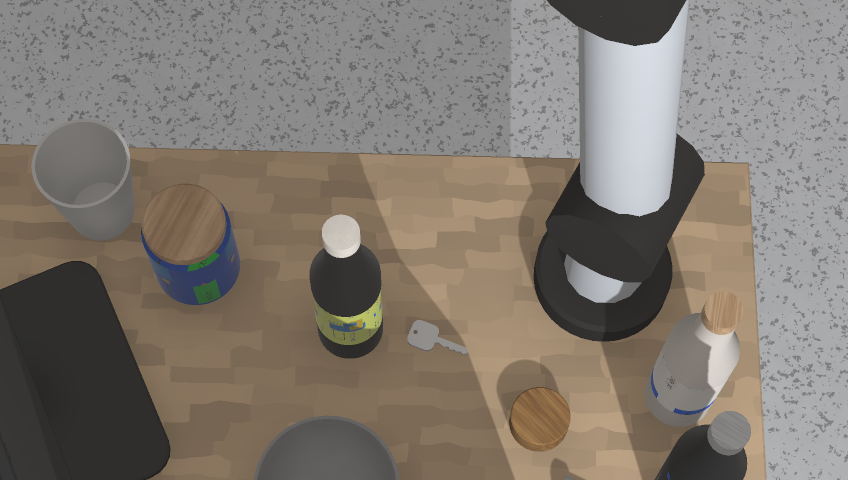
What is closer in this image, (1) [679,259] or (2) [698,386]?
(2) [698,386]

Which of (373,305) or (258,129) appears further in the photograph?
(258,129)

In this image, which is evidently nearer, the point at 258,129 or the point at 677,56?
the point at 677,56

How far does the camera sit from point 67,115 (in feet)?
8.37

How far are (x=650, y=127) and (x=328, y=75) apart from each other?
1466mm

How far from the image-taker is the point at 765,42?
8.566ft

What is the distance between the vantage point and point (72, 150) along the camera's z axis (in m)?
1.48

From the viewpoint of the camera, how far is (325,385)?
147.3cm

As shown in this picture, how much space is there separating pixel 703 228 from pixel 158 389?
0.53m

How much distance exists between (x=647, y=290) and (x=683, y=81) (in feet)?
3.84

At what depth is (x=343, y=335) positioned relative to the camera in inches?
55.94

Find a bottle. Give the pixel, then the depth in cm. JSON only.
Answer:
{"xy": [710, 451], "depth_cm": 124.4}

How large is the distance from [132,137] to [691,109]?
0.88 meters

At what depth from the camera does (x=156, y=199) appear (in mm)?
1416

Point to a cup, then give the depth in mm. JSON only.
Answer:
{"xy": [87, 177], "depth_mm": 1527}

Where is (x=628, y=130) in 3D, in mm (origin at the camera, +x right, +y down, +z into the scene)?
(145, -78, 1160)

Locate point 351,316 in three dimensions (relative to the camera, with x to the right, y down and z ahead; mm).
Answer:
(-61, 64, 1375)

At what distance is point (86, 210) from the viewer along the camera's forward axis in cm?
142.7

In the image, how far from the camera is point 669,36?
3.477 ft
